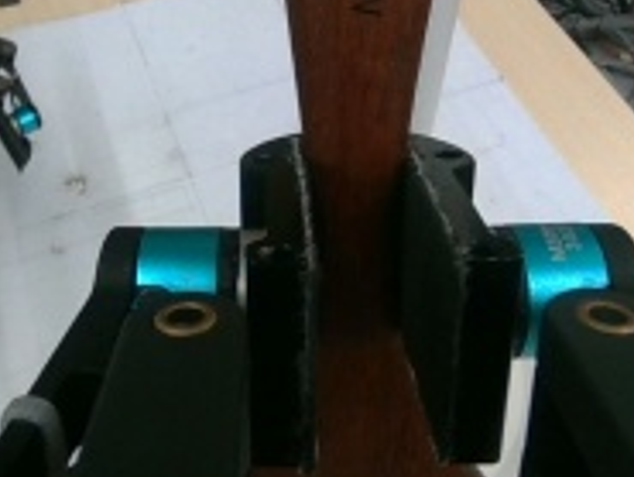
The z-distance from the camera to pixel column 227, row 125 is 55.7cm.
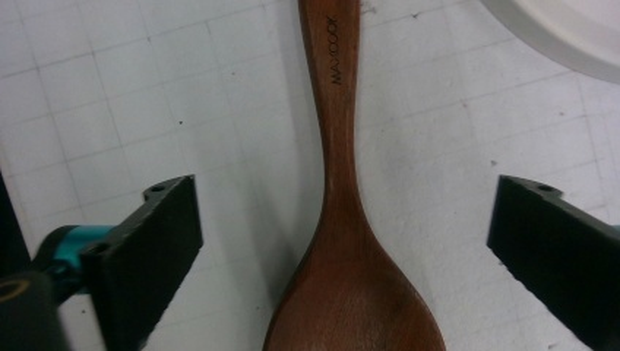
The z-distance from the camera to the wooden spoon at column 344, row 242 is 11.8cm.
